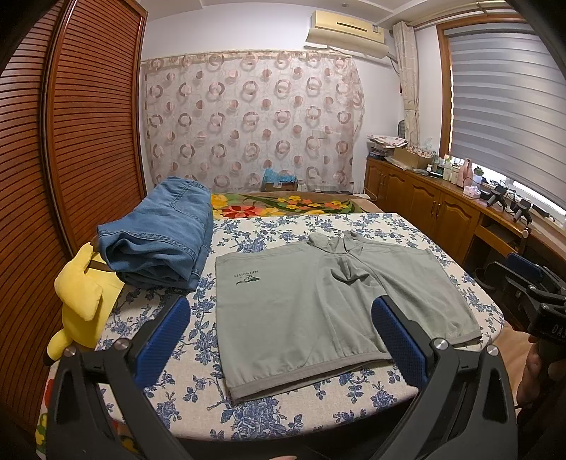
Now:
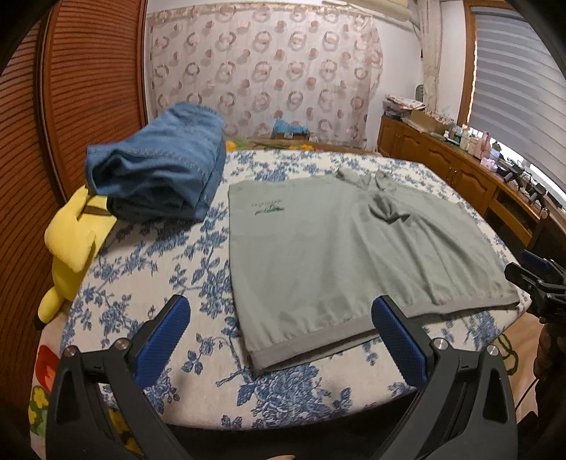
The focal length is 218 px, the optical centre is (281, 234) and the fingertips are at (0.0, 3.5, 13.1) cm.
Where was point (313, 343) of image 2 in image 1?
[274, 383]
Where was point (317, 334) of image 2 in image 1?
[278, 376]
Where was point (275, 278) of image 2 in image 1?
[250, 337]
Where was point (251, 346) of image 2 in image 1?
[230, 384]
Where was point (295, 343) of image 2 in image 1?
[261, 382]
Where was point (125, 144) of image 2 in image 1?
[129, 223]
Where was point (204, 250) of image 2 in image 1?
[197, 315]
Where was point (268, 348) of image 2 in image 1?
[242, 385]
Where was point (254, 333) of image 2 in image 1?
[232, 375]
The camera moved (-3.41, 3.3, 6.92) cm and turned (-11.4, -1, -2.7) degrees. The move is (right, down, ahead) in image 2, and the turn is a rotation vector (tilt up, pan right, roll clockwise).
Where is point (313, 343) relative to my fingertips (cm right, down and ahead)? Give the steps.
Match in image 1: (274, 383)
Lens distortion: too large to triangulate
Estimated depth ≈ 14.4 cm
Right of the camera ≈ 2.3 cm
Down from the camera ≈ 8.0 cm
Offset = (right, down, depth) - fingertips = (2.3, 8.0, 14.4) - (0.0, 3.5, 13.1) = (2.3, 4.5, 1.3) cm
Would closing now pinch that exact spot? no
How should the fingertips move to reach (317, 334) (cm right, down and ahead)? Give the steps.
Match in image 1: (278, 376)
Lens distortion: too large to triangulate
Estimated depth ≈ 15.2 cm
Right of the camera ≈ 2.7 cm
Down from the camera ≈ 7.6 cm
Offset = (right, down, depth) - fingertips = (2.7, 7.6, 15.2) - (0.0, 3.5, 13.1) = (2.7, 4.1, 2.1) cm
Would closing now pinch that exact spot? no
